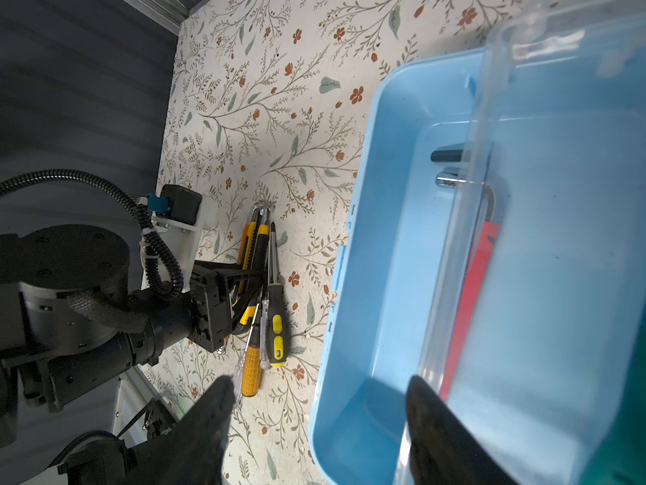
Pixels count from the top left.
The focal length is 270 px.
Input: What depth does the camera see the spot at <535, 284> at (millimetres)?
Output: about 182 millimetres
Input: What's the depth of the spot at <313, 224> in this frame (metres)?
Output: about 0.310 metres
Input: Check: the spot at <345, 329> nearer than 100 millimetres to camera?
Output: no
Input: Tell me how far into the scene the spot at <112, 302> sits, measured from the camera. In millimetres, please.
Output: about 177 millimetres
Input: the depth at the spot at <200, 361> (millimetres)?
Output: about 432 millimetres
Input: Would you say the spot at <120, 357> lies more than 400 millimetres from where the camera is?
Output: no
